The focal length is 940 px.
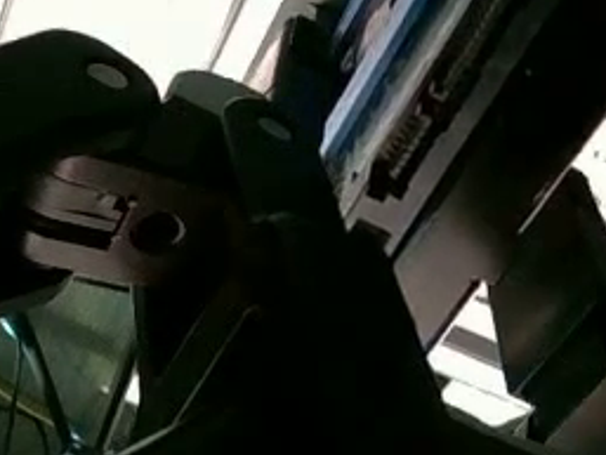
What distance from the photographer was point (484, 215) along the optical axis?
0.126 m

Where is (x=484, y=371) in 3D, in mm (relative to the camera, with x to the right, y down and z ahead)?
(66, 52, 337)

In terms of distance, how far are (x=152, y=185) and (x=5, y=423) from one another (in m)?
1.511

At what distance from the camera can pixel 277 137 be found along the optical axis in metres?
0.114

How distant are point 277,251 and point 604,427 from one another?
1.76 inches

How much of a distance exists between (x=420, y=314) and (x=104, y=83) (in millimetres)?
55

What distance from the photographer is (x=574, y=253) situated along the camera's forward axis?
0.425 ft

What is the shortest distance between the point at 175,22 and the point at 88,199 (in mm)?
187

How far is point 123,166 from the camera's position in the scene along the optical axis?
0.333 ft

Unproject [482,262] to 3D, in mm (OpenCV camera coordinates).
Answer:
(25, 5, 129)

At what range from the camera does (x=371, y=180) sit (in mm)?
127

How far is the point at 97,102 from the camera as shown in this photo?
0.102 metres

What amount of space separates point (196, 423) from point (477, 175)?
0.192 feet

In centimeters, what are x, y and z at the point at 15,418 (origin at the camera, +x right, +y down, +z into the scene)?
(-44.7, 29.8, 148.7)

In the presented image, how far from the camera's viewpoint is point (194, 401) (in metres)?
0.097

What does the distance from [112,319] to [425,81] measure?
1316mm

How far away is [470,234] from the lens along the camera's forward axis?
0.127 metres

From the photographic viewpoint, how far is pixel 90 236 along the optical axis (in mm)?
106
